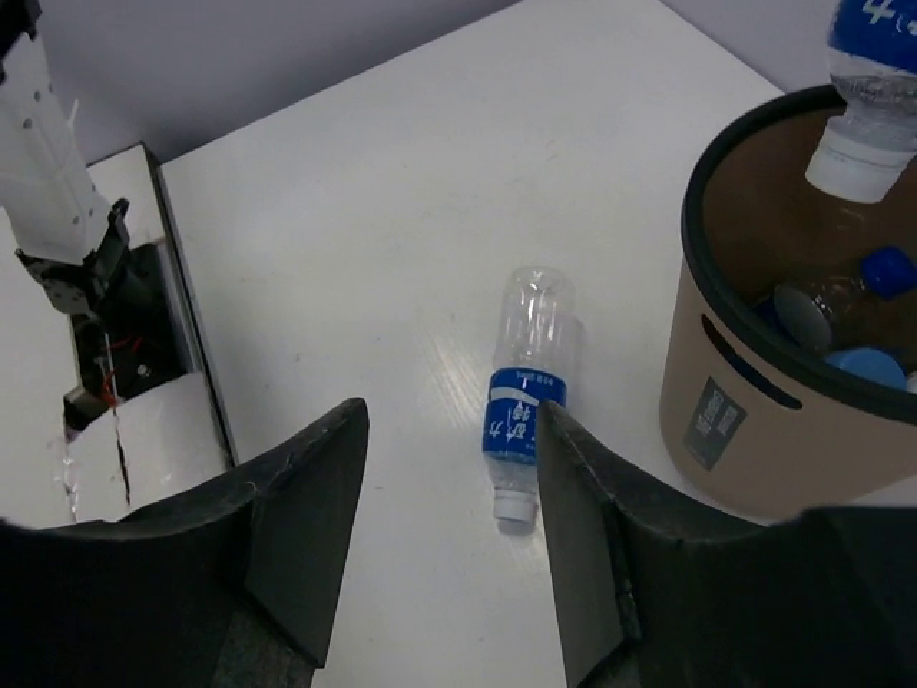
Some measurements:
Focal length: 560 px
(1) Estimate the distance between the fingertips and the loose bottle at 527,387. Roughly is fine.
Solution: Something like 30 cm.
